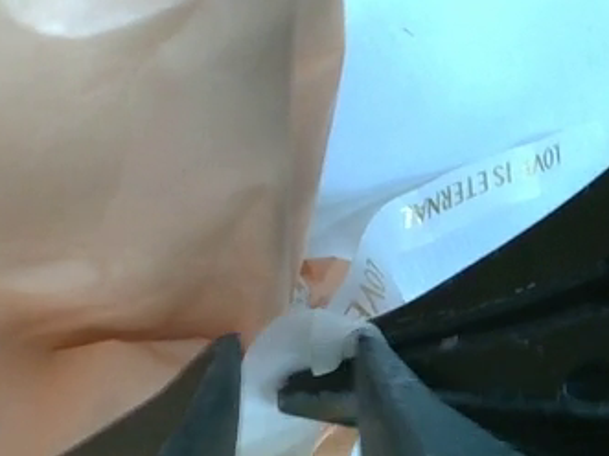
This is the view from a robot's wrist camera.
> Order the surface at (313, 431) and the surface at (475, 414) by distance to the camera: which is closest? Tell me briefly.
I'd say the surface at (475, 414).
> Order the surface at (332, 175) and the surface at (394, 363) by distance to the camera: which is closest? Tell me briefly.
I'd say the surface at (394, 363).
> Order the surface at (571, 175) and the surface at (530, 298) by distance to the camera: which is closest? Tell me briefly.
I'd say the surface at (530, 298).
> So how far away from us is the surface at (449, 319) in this picture (centimetres)? No need to be exact. Tell me briefly.
15 cm, roughly.
> Measure how far the surface at (571, 175) and the surface at (475, 414) are from each other. (Unit: centimetres) No need to be exact. Tell me briefly.
Looks like 25 cm.
